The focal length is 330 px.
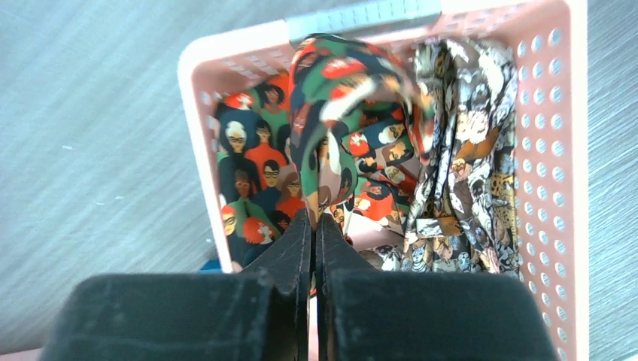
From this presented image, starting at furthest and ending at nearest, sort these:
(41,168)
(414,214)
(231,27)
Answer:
(41,168)
(231,27)
(414,214)

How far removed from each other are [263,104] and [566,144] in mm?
180

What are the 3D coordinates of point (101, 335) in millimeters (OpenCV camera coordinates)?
(-21, 15, 31)

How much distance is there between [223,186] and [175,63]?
0.135 metres

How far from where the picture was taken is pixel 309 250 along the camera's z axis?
0.319ft

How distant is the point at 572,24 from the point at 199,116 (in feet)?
0.652

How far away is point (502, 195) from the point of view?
0.773 ft

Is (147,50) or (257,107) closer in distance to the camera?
(257,107)

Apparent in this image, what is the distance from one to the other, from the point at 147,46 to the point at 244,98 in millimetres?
118

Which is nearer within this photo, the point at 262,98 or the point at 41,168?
the point at 262,98

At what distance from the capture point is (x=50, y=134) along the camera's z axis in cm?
29.1

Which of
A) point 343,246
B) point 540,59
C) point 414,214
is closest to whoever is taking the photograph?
point 343,246

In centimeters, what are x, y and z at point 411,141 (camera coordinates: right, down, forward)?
(6.5, -2.8, 23.3)

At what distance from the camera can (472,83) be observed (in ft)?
0.637

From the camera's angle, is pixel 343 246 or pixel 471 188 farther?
pixel 471 188

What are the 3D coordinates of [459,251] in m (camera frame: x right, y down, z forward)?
(0.101, 0.051, 0.236)

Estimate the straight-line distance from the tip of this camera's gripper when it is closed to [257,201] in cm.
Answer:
7.0

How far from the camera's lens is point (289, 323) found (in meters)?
0.050

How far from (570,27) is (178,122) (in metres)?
0.272

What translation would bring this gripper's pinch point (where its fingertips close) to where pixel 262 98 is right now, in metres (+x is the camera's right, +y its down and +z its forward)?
(-0.037, -0.073, 0.071)

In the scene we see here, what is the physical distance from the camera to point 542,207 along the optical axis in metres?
0.203

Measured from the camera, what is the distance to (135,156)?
28.6cm

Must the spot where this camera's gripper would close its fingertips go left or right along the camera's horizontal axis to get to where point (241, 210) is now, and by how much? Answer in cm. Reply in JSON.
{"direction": "left", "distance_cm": 4.6}

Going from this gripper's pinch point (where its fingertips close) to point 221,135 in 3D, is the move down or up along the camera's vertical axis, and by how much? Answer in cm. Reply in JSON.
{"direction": "up", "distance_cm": 4.5}

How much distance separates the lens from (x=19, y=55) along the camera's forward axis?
0.279 m

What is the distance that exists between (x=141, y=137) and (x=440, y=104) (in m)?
0.246

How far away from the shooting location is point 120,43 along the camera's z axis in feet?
0.877
